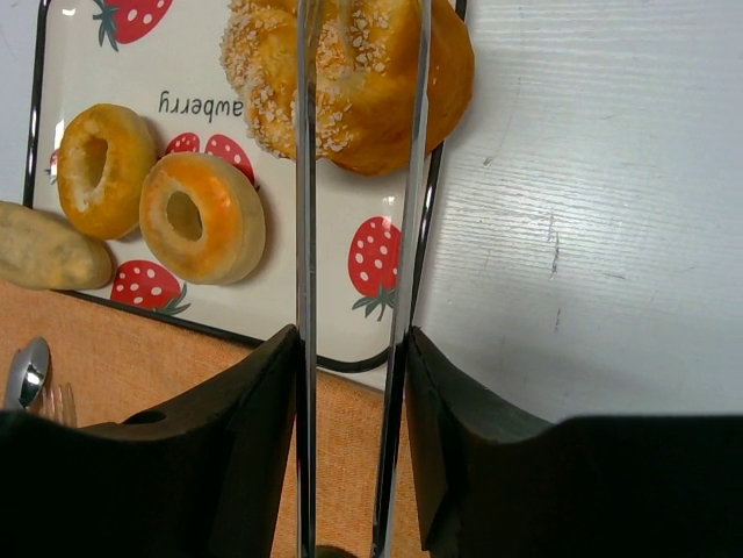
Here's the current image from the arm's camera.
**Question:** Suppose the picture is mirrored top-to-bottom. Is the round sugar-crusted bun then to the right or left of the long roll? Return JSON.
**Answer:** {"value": "right"}

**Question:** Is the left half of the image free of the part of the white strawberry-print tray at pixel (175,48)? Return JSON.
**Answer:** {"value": "no"}

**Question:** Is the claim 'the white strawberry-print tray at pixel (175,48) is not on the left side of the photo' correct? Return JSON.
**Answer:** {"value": "no"}

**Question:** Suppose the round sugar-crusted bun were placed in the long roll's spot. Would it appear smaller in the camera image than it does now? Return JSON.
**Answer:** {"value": "yes"}

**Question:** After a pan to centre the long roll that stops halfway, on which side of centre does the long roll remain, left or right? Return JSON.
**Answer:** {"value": "left"}

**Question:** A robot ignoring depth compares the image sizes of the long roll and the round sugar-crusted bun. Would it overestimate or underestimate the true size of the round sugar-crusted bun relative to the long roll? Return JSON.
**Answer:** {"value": "overestimate"}

